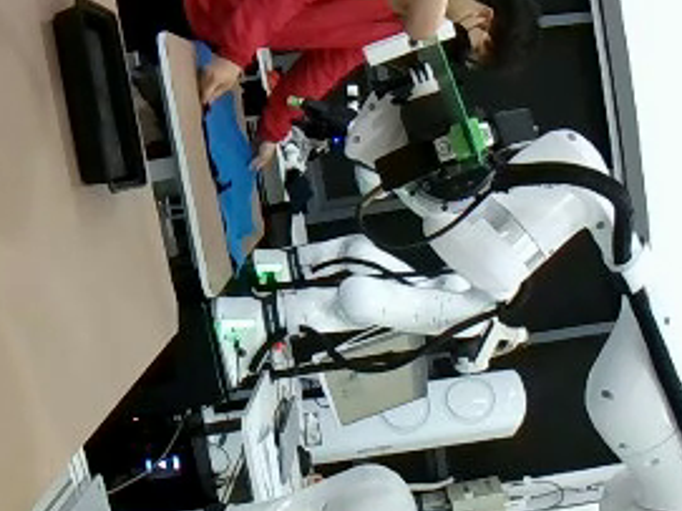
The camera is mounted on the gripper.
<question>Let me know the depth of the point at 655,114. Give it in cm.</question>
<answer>473.8</answer>
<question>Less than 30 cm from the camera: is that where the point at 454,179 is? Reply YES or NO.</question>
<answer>NO</answer>
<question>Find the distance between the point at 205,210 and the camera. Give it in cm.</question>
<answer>212.5</answer>
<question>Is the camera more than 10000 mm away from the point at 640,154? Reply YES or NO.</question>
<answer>NO</answer>
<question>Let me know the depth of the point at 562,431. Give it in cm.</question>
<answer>533.4</answer>
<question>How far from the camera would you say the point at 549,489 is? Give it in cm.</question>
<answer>529.7</answer>
